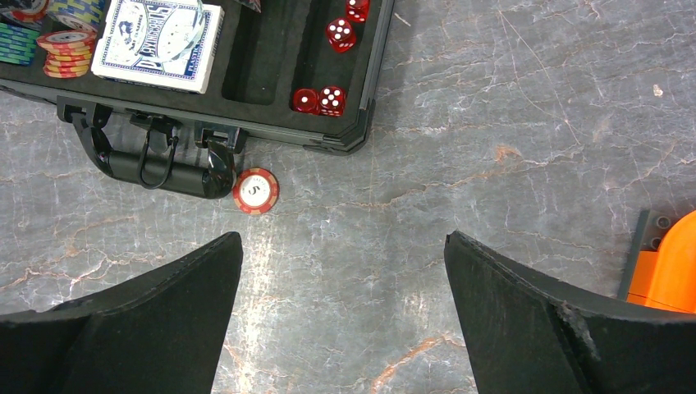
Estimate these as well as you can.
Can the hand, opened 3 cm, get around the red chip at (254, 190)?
No.

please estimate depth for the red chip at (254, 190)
30.1 cm.

